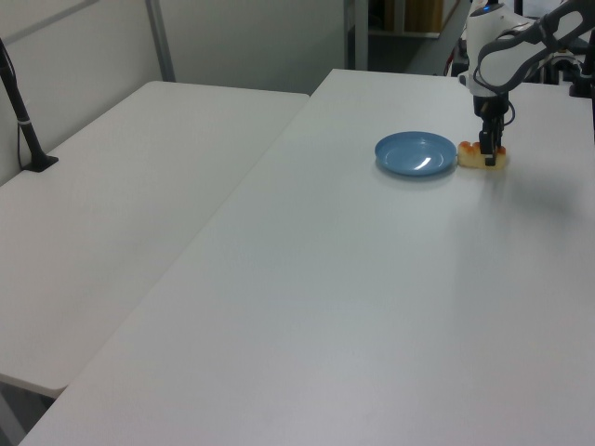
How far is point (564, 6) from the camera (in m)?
0.963
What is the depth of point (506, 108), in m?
1.260
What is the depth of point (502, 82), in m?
1.088
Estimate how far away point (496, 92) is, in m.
1.223
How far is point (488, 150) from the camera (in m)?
1.290
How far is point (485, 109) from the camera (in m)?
1.258
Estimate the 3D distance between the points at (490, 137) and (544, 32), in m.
0.299
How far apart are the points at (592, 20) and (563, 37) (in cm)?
5.1
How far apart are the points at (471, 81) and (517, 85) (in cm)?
16.5
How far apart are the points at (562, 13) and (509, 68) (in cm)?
12.9
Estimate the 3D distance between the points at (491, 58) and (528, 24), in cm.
12.3
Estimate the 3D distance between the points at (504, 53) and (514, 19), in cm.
12.1
